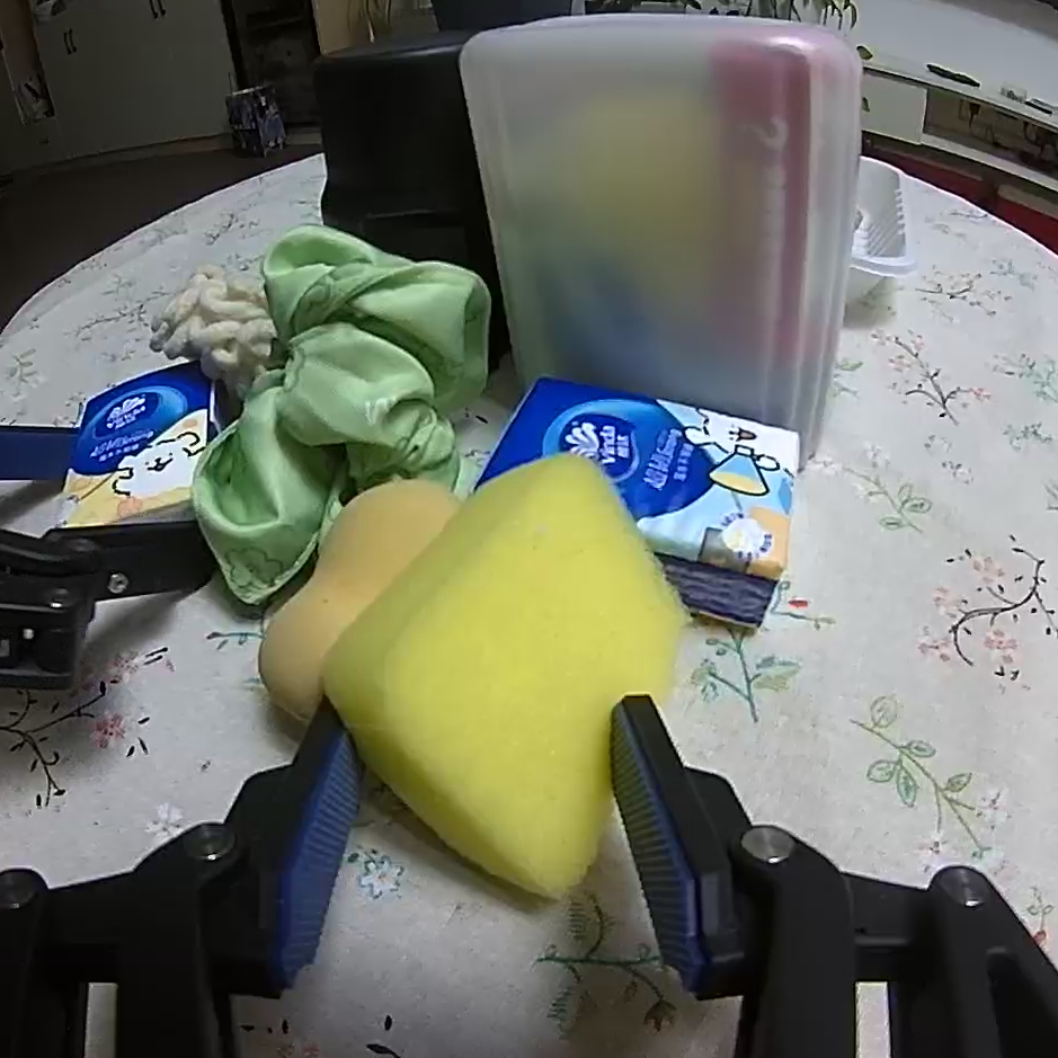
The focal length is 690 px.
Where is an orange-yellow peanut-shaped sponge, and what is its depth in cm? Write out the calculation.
Location: (346, 580)
Edge pixels: (269, 696), (421, 479)
Span in the image = √((421 − 269)² + (696 − 479)²) = 265 px
Real span ≈ 5.2 cm
Distance from the camera = focal length × real span ÷ span in the image = 690 × 5.2 ÷ 265 = 13.5 cm
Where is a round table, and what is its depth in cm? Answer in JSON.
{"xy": [1046, 547], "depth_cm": 16.0}
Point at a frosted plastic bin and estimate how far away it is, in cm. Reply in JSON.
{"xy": [663, 209], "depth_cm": 14.9}
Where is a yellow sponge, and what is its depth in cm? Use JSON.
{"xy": [516, 659], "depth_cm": 10.8}
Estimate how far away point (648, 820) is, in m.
0.09
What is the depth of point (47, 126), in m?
2.88
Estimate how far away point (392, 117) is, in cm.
18.7
